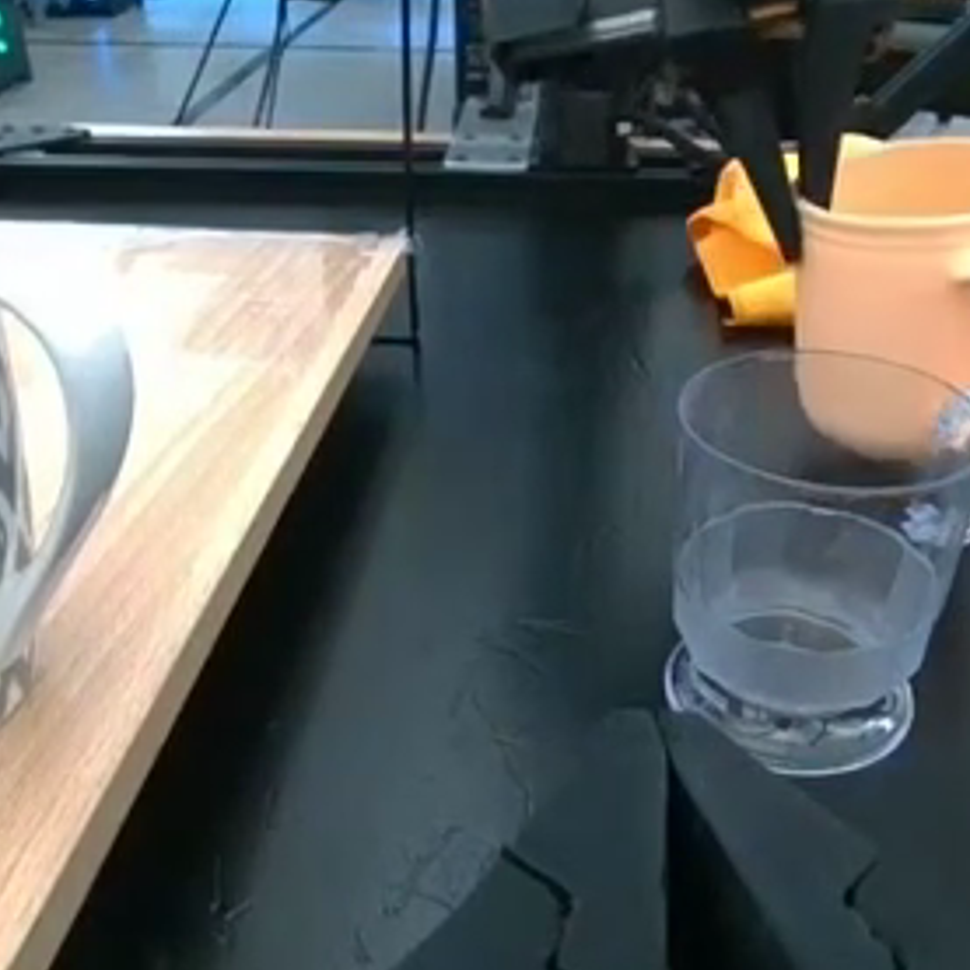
I'd like to know the width of the cup near [821, 523]. (in millimetres)
Answer: Approx. 66 millimetres
how far apart the cup near [821, 523] and the orange mug near [922, 278]
(in millimetres)
Answer: Approx. 138 millimetres
Tell me the distance from the camera to the cup near [821, 523]. (in millimetres)
Answer: Approx. 253 millimetres
What distance is the orange mug from the camera at (millimetres)?
Answer: Approx. 351 millimetres
